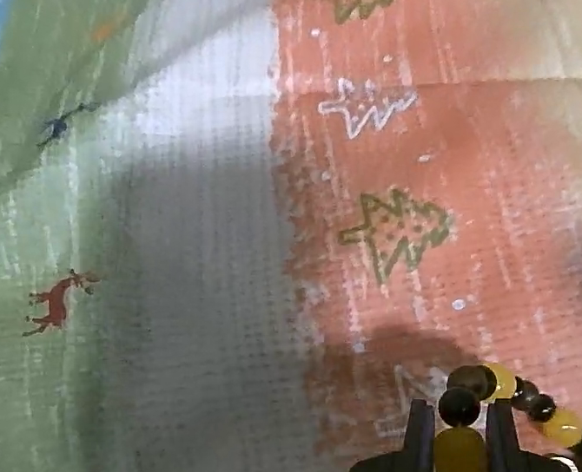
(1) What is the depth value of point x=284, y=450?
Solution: Approx. 16.8 cm
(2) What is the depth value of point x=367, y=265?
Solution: Approx. 19.4 cm
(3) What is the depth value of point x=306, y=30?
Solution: Approx. 24.6 cm
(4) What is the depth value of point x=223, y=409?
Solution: Approx. 17.8 cm
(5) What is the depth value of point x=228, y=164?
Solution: Approx. 22.4 cm
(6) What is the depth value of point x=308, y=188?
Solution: Approx. 21.3 cm
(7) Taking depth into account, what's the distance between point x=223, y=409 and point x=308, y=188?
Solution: Approx. 9.1 cm
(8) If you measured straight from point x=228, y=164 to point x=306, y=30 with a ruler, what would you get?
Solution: Approx. 7.8 cm
